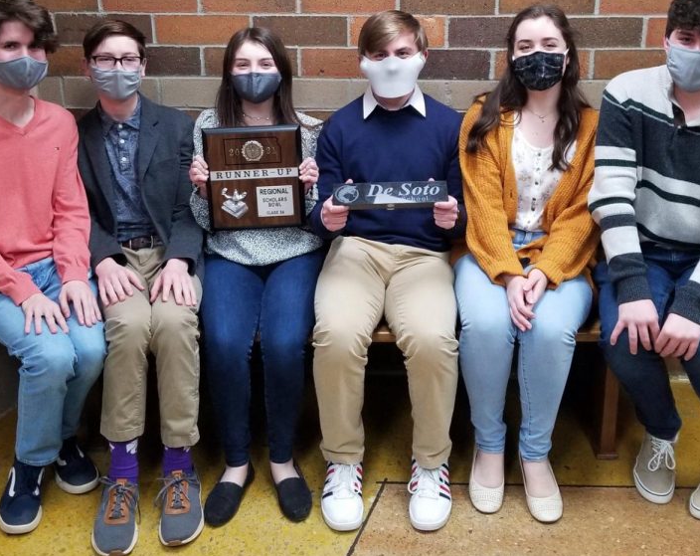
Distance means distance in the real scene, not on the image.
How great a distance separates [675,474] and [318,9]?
1.74 meters

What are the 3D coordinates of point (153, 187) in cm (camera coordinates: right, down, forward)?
(-56, -26, 257)

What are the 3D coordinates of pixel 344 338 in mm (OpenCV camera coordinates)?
(-14, 154, 2294)

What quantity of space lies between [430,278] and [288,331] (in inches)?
16.5

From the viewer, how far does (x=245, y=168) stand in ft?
8.05

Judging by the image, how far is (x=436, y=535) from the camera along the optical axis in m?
2.30

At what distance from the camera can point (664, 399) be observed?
2402 millimetres

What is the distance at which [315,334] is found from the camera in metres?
2.32

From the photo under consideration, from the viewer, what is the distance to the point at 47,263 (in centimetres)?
244

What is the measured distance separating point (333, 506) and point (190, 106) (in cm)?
137

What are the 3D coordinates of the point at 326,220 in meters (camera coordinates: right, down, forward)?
(-0.06, -0.16, 2.44)

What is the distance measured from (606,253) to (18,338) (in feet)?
5.02

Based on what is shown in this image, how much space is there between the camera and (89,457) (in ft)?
8.61

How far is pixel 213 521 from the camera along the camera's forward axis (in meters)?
2.32

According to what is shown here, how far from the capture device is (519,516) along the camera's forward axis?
237 cm

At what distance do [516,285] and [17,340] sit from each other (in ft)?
4.23

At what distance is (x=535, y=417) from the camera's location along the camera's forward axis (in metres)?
2.38

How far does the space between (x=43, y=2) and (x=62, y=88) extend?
27 cm
